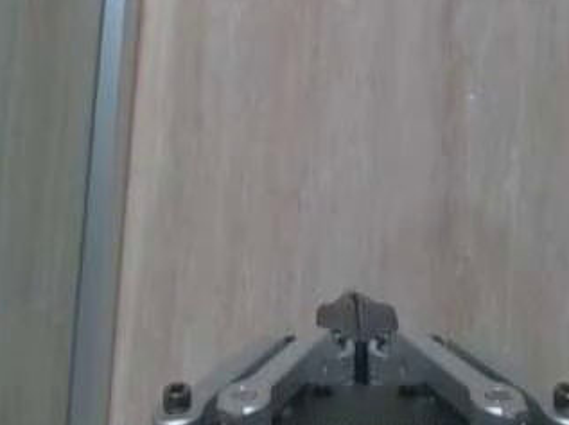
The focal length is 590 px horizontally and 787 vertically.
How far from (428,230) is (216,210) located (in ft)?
0.771

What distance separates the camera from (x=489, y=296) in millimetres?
633

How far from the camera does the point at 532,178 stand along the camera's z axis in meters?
0.624

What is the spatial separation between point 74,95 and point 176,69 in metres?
0.109

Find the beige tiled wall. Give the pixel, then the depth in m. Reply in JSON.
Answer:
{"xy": [507, 56], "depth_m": 0.621}

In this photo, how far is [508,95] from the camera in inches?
24.51

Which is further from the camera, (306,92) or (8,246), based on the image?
(306,92)

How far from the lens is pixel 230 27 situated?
0.656 meters

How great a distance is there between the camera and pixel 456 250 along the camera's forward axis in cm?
63.5

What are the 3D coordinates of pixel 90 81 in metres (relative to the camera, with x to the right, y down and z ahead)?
(-0.204, -0.106, 0.636)

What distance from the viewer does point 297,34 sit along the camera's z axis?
647 millimetres

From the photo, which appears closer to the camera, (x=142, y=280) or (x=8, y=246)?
(x=8, y=246)

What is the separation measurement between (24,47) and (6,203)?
0.104 metres

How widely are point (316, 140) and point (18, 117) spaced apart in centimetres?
29.4

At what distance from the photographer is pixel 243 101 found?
0.656 meters

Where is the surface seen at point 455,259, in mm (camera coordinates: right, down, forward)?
(190, 39, 635)

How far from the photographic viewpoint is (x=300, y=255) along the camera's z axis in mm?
653
